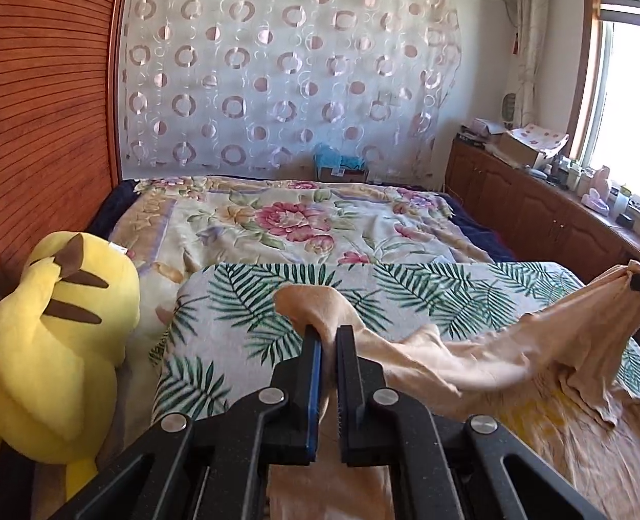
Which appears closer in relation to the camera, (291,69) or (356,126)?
(291,69)

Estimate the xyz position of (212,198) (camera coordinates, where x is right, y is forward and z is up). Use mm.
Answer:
(-395, 1106, 223)

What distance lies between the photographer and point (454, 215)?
1.305 m

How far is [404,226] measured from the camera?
1.123 m

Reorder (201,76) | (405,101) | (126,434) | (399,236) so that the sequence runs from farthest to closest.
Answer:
(405,101) > (201,76) > (399,236) > (126,434)

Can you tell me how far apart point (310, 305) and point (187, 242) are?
78.5 centimetres

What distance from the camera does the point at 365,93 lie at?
1760 millimetres

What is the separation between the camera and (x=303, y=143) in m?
1.879

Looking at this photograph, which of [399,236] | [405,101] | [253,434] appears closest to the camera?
[253,434]

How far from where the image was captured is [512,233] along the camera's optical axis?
1.575 m

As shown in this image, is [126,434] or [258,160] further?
[258,160]

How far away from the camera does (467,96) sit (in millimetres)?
1855

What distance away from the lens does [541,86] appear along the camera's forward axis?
4.951 ft

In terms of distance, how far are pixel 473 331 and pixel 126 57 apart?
6.858ft

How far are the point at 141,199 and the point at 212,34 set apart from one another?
45.99 inches

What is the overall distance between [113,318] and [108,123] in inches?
30.92

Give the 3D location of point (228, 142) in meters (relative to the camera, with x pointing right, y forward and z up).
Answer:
(-0.553, 1.775, 0.707)

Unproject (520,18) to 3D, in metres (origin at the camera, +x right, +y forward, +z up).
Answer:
(1.353, 1.353, 1.653)

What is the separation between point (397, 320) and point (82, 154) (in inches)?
35.75

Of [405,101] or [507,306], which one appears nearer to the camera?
[507,306]

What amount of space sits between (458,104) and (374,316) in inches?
83.67

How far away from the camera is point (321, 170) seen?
72.49 inches

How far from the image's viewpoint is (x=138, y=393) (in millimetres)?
418
